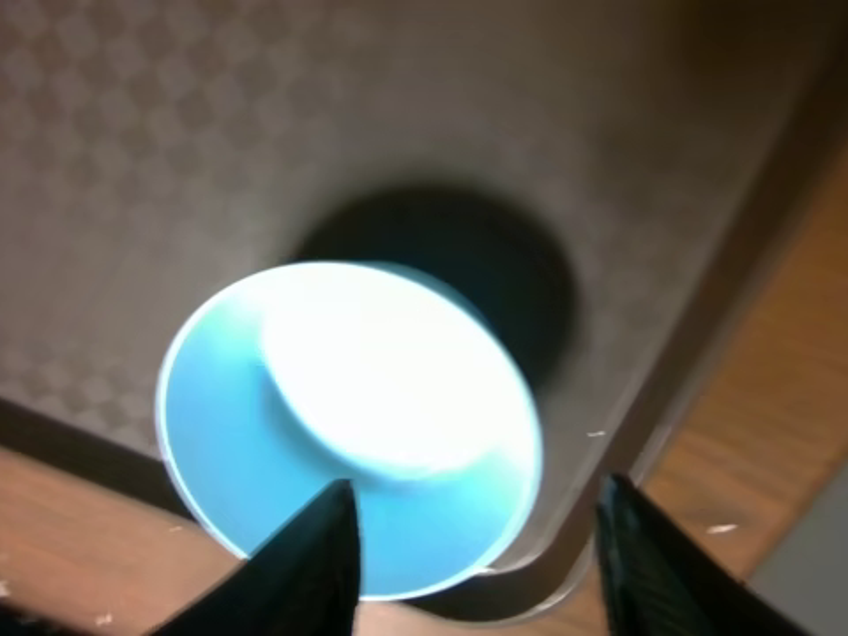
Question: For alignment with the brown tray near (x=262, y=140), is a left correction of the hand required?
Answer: Yes

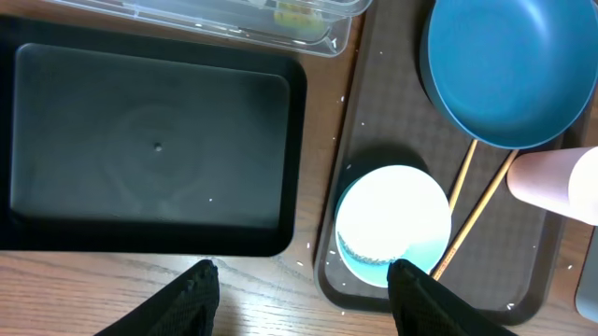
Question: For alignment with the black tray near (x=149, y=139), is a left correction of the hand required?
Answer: Yes

